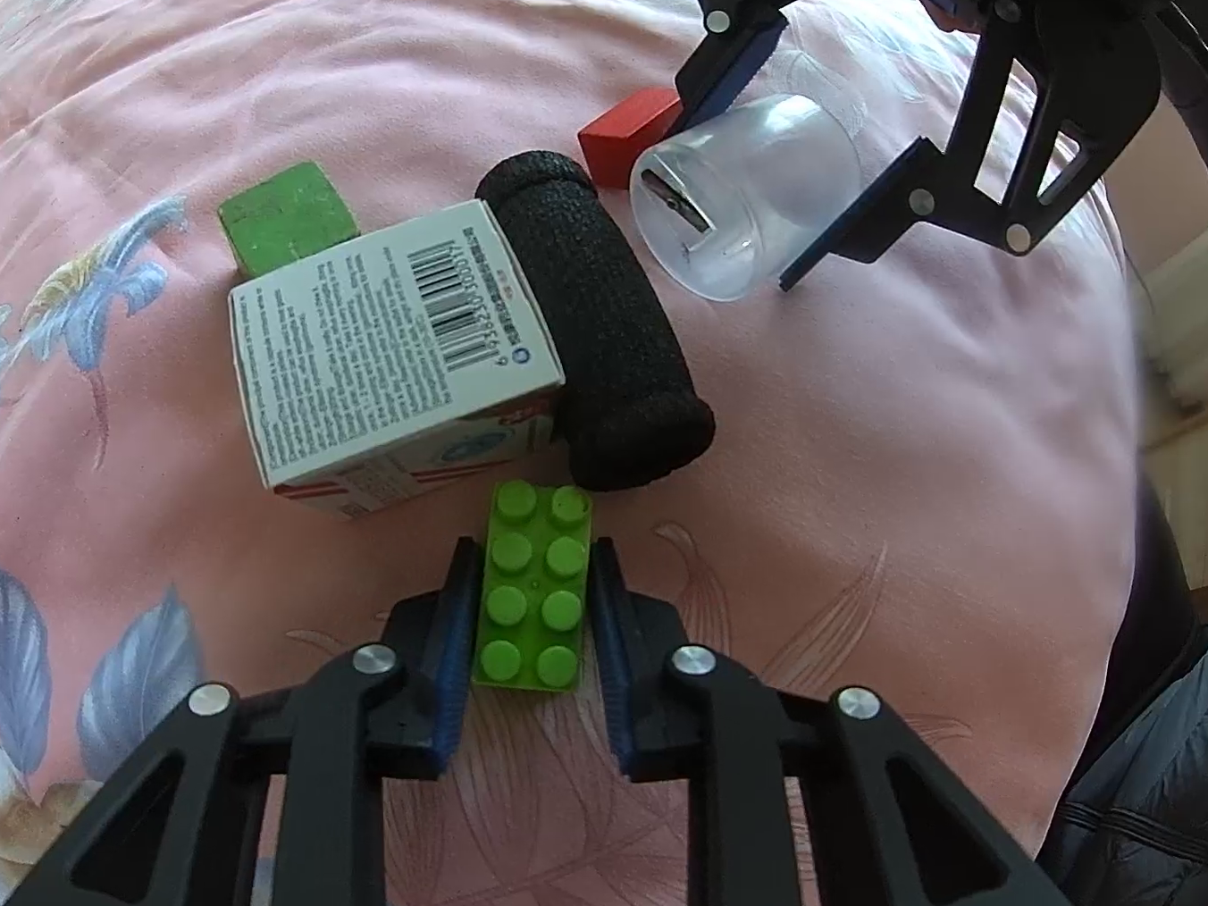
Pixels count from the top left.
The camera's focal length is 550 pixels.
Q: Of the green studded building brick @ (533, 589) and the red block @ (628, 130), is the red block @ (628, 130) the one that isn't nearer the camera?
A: Yes
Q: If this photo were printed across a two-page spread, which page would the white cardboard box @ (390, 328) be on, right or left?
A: Left
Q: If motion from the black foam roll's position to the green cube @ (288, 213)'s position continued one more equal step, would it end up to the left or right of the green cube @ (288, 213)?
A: Left
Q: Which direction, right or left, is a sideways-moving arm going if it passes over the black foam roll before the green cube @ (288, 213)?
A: Left
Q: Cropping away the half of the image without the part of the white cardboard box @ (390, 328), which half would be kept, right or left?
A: Left
